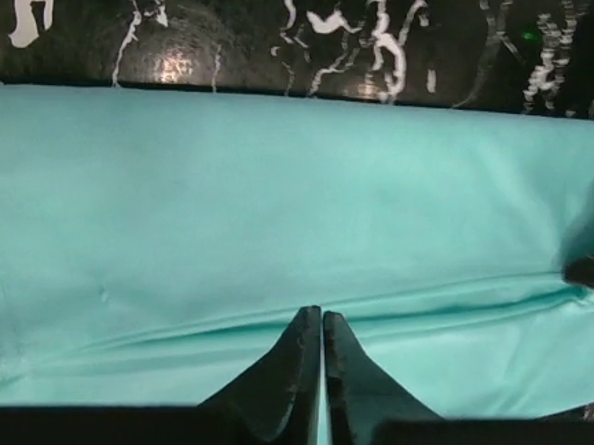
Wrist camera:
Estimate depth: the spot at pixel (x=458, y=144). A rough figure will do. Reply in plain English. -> Relative to the camera, the spot at pixel (x=458, y=144) sits at a depth of 0.27 meters.
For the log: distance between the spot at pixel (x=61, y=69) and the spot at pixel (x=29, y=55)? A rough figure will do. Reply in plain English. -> Taking depth into account, the spot at pixel (x=61, y=69) and the spot at pixel (x=29, y=55) are 0.01 meters apart.
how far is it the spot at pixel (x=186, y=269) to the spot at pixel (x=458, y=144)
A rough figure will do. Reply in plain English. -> The spot at pixel (x=186, y=269) and the spot at pixel (x=458, y=144) sit about 0.15 meters from each other.
